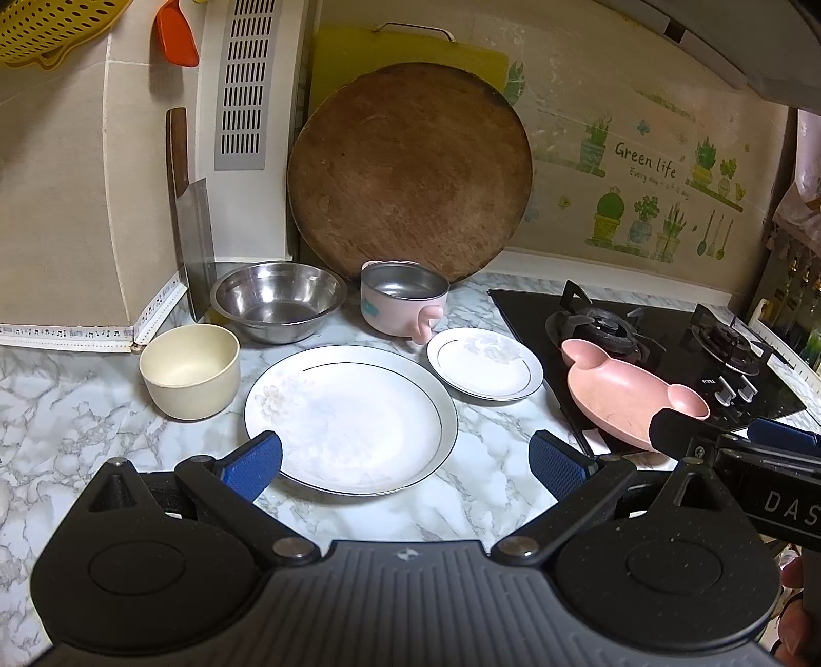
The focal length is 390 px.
**Dragging the pink bear-shaped plate at (623, 395) to the right in the image: toward the centre or away from the centre?**
away from the centre

**Suppose the image is mirrored so that its left and right trade places. Is the steel bowl at (279, 300) then on the right or left side?**
right

